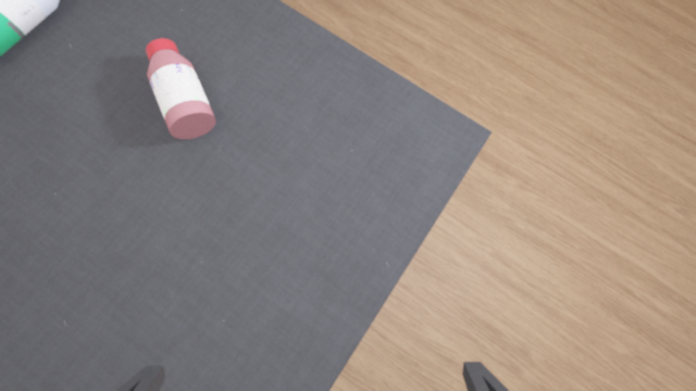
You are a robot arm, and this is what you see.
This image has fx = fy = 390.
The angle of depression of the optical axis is 72°.
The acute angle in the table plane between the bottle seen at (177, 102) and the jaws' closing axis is 65°.
